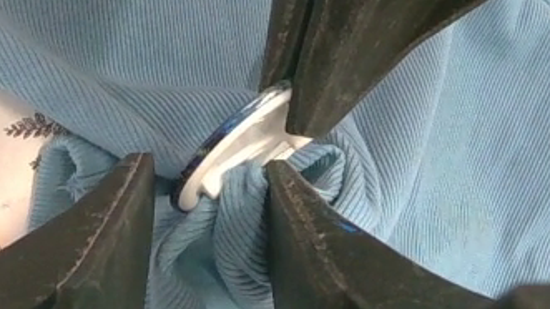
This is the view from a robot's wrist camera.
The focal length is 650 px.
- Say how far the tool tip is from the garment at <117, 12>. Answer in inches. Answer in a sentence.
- The Euclidean distance from the gripper fingertips to the garment at <117, 12> is 3.0 inches.
